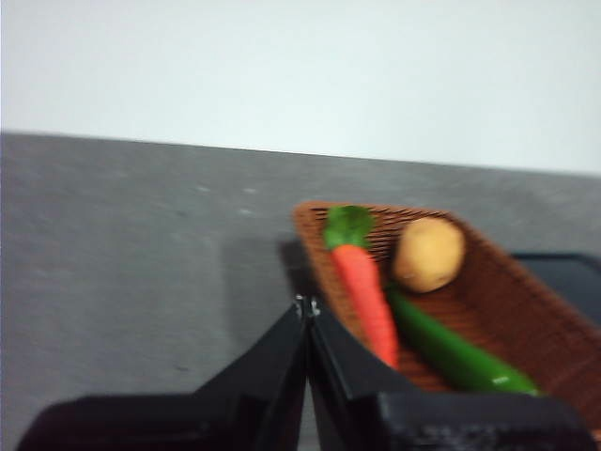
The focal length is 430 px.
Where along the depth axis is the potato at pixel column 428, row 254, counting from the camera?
~38.3 cm
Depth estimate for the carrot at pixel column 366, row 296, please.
~34.2 cm
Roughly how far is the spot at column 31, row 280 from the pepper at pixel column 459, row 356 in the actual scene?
~33.8 cm
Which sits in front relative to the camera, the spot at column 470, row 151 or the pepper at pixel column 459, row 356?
the pepper at pixel column 459, row 356
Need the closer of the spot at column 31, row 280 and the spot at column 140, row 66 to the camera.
the spot at column 31, row 280
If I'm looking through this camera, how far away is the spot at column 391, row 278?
~42.8 cm
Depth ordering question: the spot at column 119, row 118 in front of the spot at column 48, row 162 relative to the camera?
no
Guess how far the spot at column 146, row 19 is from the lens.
~62.8 cm
